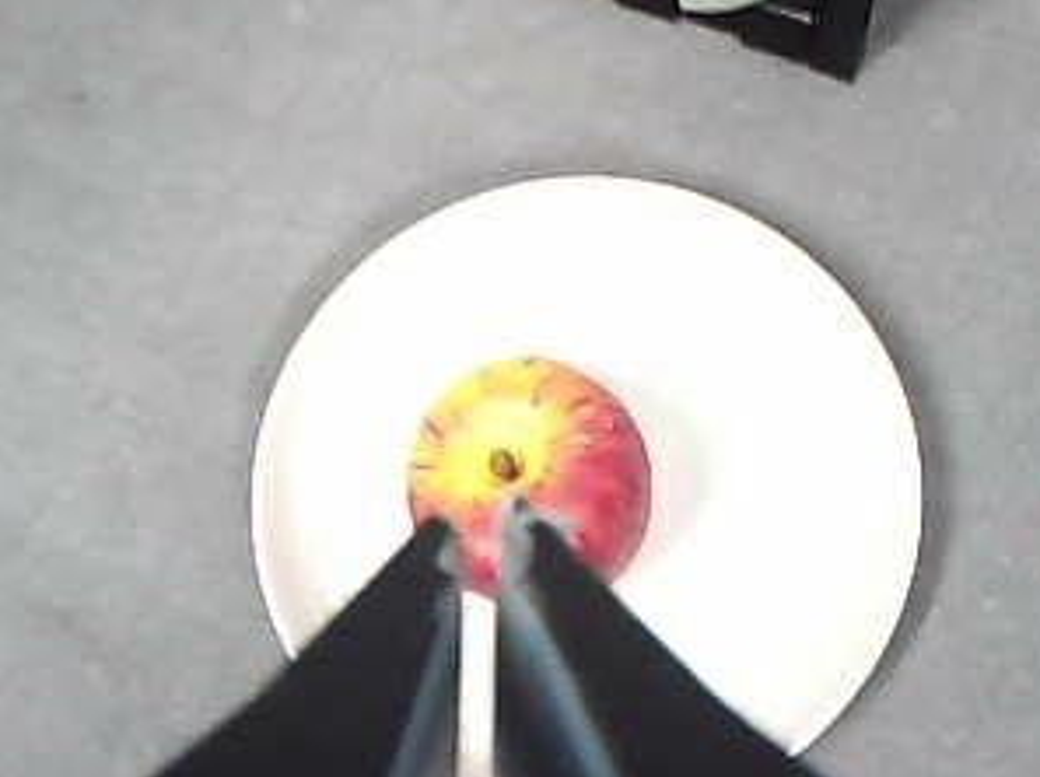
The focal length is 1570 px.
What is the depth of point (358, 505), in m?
0.50
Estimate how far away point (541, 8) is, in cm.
57.8
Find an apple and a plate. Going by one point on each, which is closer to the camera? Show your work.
Apple: pixel (530, 425), depth ≈ 44.9 cm
Plate: pixel (758, 379), depth ≈ 51.0 cm
Compare the depths: 44.9 < 51.0
Closer: apple
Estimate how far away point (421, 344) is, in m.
0.52
